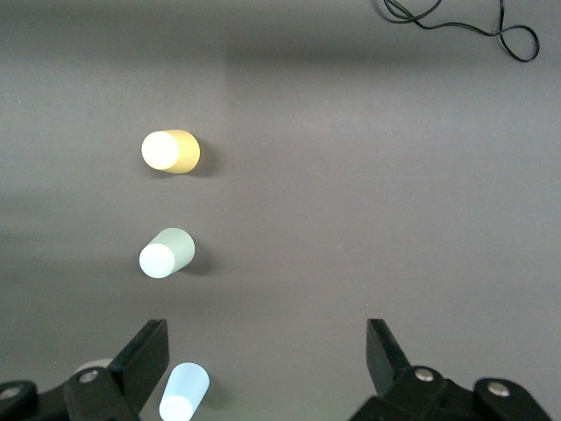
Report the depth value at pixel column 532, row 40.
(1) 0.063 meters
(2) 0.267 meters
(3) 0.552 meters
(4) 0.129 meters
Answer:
3
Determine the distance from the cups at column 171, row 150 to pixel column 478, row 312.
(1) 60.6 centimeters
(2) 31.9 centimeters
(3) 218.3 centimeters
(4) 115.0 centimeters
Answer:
1
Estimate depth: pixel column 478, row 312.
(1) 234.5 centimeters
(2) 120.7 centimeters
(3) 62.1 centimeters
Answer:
3
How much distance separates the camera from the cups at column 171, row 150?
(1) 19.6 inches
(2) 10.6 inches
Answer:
1
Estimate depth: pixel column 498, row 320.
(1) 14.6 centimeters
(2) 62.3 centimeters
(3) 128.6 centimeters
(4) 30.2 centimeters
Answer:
2
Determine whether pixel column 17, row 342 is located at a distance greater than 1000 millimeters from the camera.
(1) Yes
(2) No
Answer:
2
